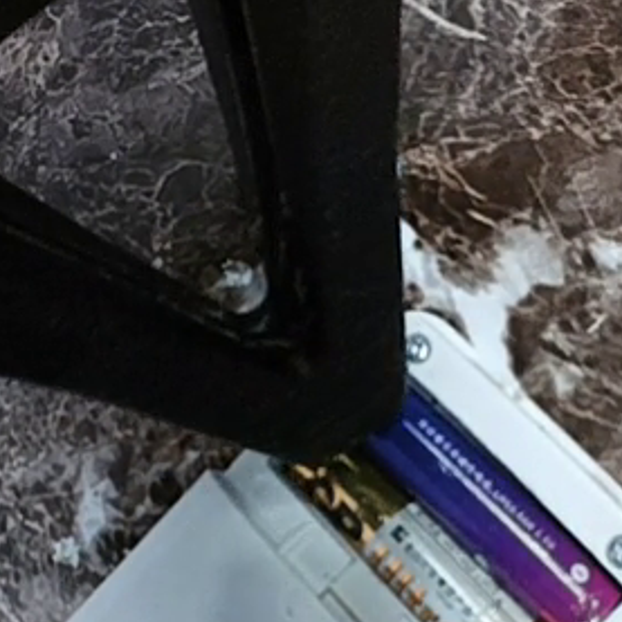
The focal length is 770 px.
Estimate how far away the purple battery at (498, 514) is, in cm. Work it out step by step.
Actual span: about 1.0 cm
Edge pixels: (464, 549), (524, 489)
Span in the image = sqrt((524 - 464)^2 + (549 - 489)^2) = 85 px
Depth = focal length * actual span / span in the image = 770 * 1.0 / 85 = 9.1 cm
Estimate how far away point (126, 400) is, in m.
0.071
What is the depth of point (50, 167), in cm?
14.3
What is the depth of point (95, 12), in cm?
14.6
